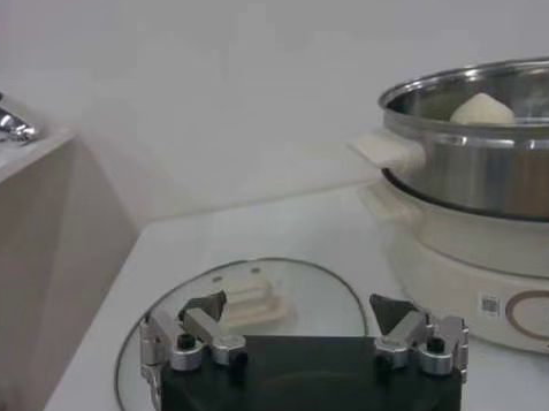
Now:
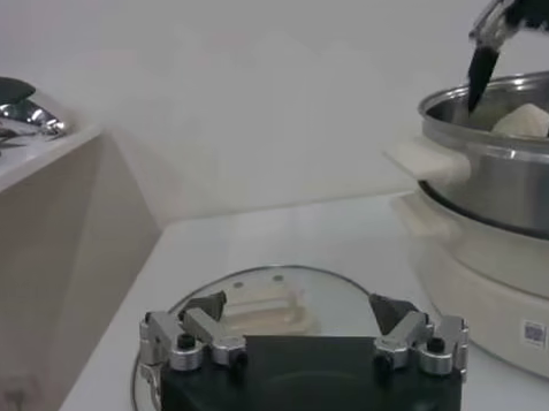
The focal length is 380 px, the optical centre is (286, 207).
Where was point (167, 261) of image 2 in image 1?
[146, 261]
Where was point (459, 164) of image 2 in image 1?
[416, 151]
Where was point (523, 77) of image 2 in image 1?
[474, 69]
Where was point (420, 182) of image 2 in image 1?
[383, 170]
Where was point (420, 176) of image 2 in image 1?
[382, 165]
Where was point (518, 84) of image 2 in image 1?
[470, 75]
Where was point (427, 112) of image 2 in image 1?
[387, 105]
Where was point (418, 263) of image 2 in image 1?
[389, 248]
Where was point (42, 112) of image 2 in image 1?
[10, 118]
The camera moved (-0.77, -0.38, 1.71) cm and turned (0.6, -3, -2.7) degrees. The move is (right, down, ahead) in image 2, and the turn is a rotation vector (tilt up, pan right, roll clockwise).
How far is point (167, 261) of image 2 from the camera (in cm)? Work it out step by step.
Same point in image 1: (146, 261)
Lens distortion: small
Corrected for the turn = (146, 261) rotated by (-0.6, 3, 2.7) degrees = (166, 258)
Disparity in y = 258 - 261 = -3 px, too small to triangulate
Estimated depth ≈ 60.3 cm
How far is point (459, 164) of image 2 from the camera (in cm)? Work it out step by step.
Same point in image 1: (416, 151)
Lens distortion: small
Corrected for the turn = (416, 151) rotated by (-0.6, 3, 2.7) degrees = (441, 161)
Disparity in x = 441 - 459 = -18 px
Pixels from centre = 441 - 286 = 155 px
Depth = (focal length × move right - pixels from centre × move ahead) / disparity = (380 × (-0.77) - 155 × 1.71) / (-18) = (-292.6 - 265.05) / (-18) = -557.65 / (-18) = 31.0 cm
